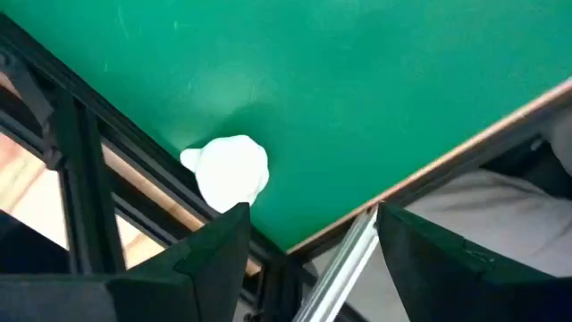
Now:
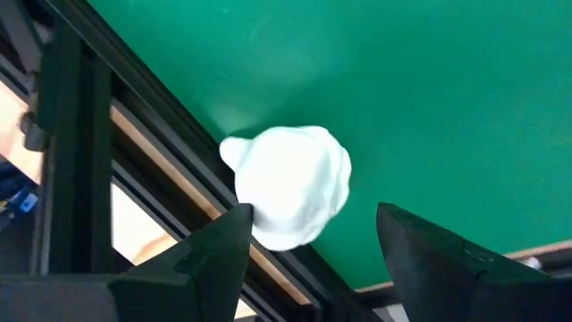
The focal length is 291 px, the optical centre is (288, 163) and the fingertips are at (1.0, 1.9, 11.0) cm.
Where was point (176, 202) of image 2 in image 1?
[150, 208]
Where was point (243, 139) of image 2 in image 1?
[195, 149]
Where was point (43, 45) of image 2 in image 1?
[51, 104]
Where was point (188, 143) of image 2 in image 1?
[157, 160]
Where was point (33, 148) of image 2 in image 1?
[53, 168]
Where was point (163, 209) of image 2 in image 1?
[140, 215]
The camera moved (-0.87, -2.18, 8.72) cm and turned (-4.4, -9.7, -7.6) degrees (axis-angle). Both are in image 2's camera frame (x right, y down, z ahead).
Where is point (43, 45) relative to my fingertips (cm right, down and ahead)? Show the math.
Match in image 1: (51, 104)
Lens distortion: small
With the camera's turn undone = (51, 104) rotated by (4.4, 9.7, 7.6) degrees = (130, 63)
Disparity in x = 130 − 43 = 87 px
Pixels from centre = 130 − 288 = -158 px
Depth = (focal length × move right − pixels from centre × move ahead) ÷ disparity = (291 × (-0.87) − (-158) × 8.72) ÷ 87 = (-253.17 − (-1377.76)) ÷ 87 = 1124.59 ÷ 87 = 12.9 cm
Right of the camera ≈ -11.0 cm
Down from the camera ≈ -5.4 cm
From the fingertips = (right, down, depth) − fingertips = (-11.0, -5.4, 12.9) − (1.0, 1.9, 11.0) = (-12.0, -7.3, 1.9) cm
Between the fingers? no
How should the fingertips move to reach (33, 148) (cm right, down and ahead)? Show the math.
Match in image 1: (53, 168)
Lens distortion: small
With the camera's turn undone = (53, 168) rotated by (4.4, 9.7, 7.6) degrees = (127, 121)
Disparity in x = 127 − 33 = 94 px
Pixels from centre = 127 − 288 = -161 px
Depth = (focal length × move right − pixels from centre × move ahead) ÷ disparity = (291 × (-0.87) − (-161) × 8.72) ÷ 94 = (-253.17 − (-1403.92)) ÷ 94 = 1150.75 ÷ 94 = 12.2 cm
Right of the camera ≈ -10.9 cm
Down from the camera ≈ -0.6 cm
From the fingertips = (right, down, depth) − fingertips = (-10.9, -0.6, 12.2) − (1.0, 1.9, 11.0) = (-11.9, -2.5, 1.2) cm
Between the fingers? no
